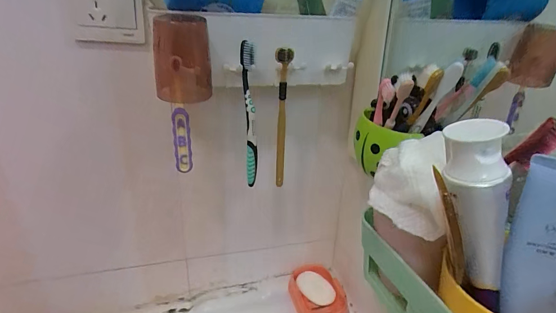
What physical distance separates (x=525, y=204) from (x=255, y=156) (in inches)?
11.79

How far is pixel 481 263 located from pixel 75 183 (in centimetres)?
52.4

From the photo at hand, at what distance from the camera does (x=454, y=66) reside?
0.946 feet

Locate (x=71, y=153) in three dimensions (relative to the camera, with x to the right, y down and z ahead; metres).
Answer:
(-0.301, -0.004, 0.477)

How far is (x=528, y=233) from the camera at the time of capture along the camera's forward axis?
0.585 feet

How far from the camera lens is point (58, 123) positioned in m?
0.456

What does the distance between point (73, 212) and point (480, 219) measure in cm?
54.6

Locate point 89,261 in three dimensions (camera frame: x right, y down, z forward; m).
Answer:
(-0.311, 0.174, 0.540)

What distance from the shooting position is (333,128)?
52.1 cm

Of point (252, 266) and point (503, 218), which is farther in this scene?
point (252, 266)

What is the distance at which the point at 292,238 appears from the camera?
635 millimetres

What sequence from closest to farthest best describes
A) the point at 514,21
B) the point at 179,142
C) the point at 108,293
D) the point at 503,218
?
the point at 503,218 → the point at 179,142 → the point at 514,21 → the point at 108,293

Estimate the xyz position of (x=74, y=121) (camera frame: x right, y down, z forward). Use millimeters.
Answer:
(-286, -49, 458)

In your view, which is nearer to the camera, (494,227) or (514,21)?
(494,227)

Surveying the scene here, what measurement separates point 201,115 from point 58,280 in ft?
1.218

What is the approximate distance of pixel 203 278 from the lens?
0.610m

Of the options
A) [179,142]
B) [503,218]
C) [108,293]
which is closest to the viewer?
[503,218]

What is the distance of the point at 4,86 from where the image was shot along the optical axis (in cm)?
42.4

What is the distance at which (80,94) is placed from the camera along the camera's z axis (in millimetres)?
442

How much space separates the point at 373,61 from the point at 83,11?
40.2 centimetres

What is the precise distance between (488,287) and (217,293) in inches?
21.25

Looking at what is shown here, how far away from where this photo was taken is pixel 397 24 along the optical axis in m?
0.413

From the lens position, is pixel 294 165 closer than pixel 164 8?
No
